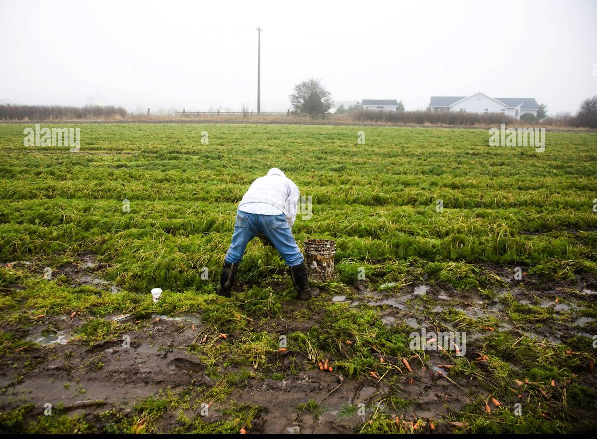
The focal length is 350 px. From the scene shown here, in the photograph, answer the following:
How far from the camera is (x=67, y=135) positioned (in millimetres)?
22878

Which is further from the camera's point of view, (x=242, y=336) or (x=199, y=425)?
(x=242, y=336)

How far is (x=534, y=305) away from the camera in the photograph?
17.5ft

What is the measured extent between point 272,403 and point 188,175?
9.73 m

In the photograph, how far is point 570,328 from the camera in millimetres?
4747

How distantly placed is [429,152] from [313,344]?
1549 cm

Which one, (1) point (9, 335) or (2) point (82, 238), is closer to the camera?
(1) point (9, 335)

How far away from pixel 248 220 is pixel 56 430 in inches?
116

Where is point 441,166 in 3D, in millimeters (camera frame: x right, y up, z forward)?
(5636, 2084, 14336)

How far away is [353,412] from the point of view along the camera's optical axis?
3281mm

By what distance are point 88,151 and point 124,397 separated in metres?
16.5

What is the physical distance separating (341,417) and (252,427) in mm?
818

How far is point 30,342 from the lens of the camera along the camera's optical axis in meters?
4.06

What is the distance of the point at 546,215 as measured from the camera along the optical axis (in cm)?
878

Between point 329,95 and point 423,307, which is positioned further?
point 329,95

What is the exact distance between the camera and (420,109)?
7893 cm

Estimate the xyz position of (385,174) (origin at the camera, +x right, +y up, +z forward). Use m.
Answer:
(3.02, 1.58, 12.63)

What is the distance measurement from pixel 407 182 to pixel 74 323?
988cm

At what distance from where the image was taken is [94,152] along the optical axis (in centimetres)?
1620

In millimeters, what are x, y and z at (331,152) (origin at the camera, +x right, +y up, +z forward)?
(1556, 3206, 17176)
